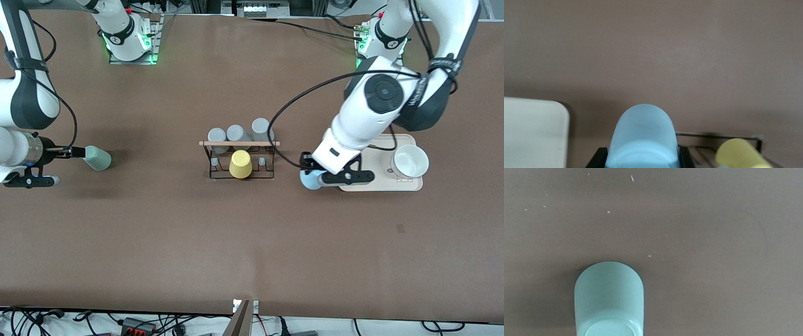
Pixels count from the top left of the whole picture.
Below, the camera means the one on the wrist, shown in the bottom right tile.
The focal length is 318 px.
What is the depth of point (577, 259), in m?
0.327
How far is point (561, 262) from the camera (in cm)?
32.8
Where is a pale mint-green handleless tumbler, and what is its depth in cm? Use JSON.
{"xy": [608, 312], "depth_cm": 26.0}
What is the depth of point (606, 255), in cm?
32.6
